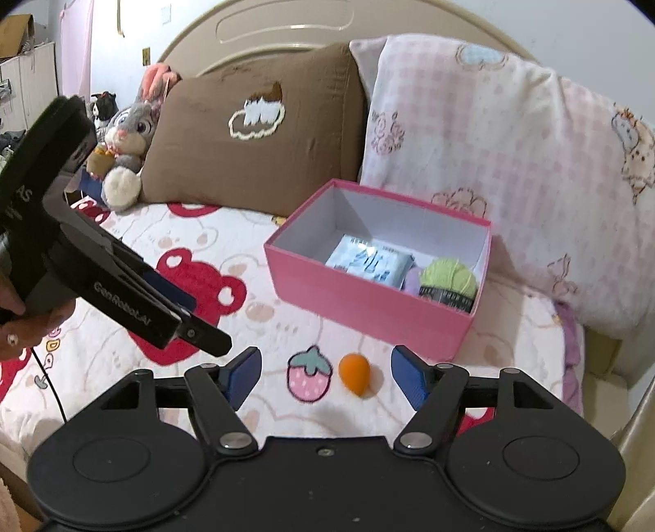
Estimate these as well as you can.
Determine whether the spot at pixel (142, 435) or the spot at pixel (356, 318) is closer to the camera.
the spot at pixel (142, 435)

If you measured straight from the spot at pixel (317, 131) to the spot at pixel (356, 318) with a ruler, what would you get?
about 32.7 cm

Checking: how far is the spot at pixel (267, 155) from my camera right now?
about 54.2 cm

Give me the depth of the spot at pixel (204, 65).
about 64.2 cm

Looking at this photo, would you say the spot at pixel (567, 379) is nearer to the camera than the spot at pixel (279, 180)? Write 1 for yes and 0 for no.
1

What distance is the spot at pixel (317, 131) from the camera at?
about 48.7 cm

